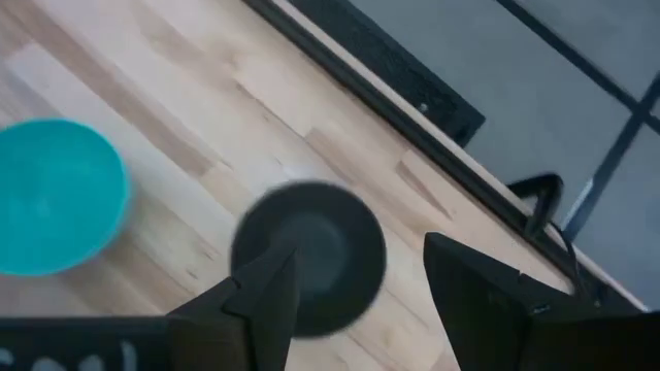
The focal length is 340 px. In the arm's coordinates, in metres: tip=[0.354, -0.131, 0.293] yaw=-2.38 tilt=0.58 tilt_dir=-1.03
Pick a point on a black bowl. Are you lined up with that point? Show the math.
Black bowl: pixel (310, 215)
Where the gripper would land: (302, 253)
Gap right in the image ~ 0.005 m
Gap up in the image ~ 0.040 m
Image right, in the arm's axes = (cos(yaw), sin(yaw)) = (cos(-2.38), sin(-2.38)) = (-0.724, -0.690)
Image up, in the arm's axes = (-sin(yaw), cos(yaw)) = (0.690, -0.724)
Move = gap right * image right + gap up * image up = 0.005 * (-0.724, -0.690) + 0.040 * (0.690, -0.724) = (0.024, -0.032) m
Target = tip + move = (0.354, -0.131) + (0.024, -0.032) = (0.378, -0.163) m
Length of the move = sqrt(0.024**2 + (-0.032)**2) = 0.040 m
Lined up (within 0.02 m)? 0.040 >= 0.02, so no
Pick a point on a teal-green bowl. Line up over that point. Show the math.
Teal-green bowl: pixel (65, 183)
Where the gripper would land: (302, 253)
Gap right in the image ~ -0.268 m
Gap up in the image ~ 0.074 m
Image right, in the arm's axes = (cos(yaw), sin(yaw)) = (cos(-2.38), sin(-2.38)) = (-0.724, -0.690)
Image up, in the arm's axes = (-sin(yaw), cos(yaw)) = (0.690, -0.724)
Move = gap right * image right + gap up * image up = -0.268 * (-0.724, -0.690) + 0.074 * (0.690, -0.724) = (0.245, 0.131) m
Target = tip + move = (0.354, -0.131) + (0.245, 0.131) = (0.599, 0.000) m
Length of the move = sqrt(0.245**2 + 0.131**2) = 0.278 m
Already lined up (within 0.02 m)? 0.278 >= 0.02, so no
